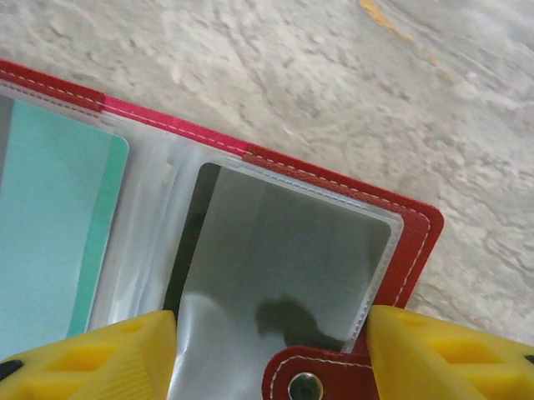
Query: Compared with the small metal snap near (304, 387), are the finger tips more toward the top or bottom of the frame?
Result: top
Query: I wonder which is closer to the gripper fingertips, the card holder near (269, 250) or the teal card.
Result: card holder
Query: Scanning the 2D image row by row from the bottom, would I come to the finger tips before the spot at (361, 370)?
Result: no
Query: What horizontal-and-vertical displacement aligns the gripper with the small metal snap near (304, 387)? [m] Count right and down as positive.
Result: (0.010, 0.017)
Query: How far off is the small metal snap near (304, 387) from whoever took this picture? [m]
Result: 0.093
